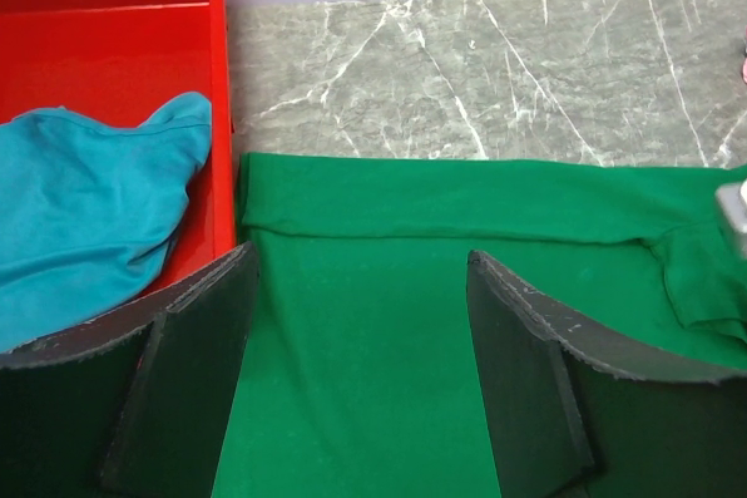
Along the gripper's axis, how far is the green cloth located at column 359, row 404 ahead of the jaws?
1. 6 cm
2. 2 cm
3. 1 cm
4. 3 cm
4
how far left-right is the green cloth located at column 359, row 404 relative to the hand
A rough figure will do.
left: 1 cm
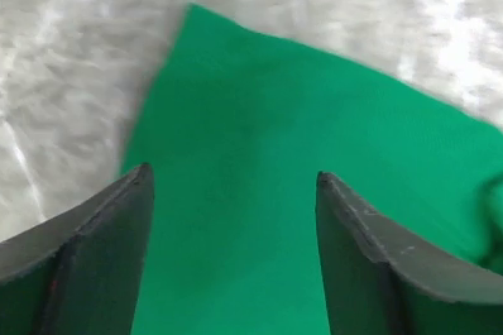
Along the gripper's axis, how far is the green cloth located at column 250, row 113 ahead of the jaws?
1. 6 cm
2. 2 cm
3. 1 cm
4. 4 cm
1
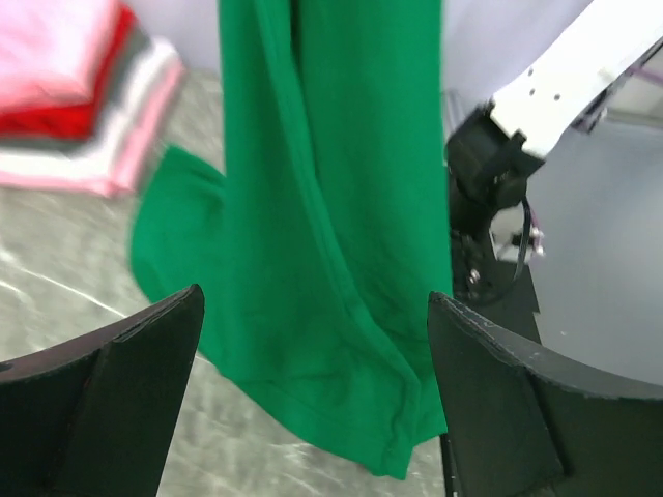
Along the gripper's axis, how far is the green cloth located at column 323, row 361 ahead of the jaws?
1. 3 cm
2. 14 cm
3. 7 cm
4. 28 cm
3
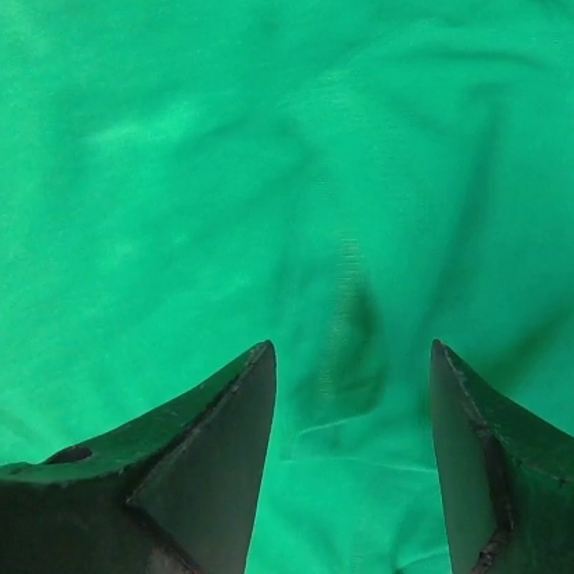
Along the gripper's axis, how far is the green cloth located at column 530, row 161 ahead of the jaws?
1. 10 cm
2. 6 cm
2
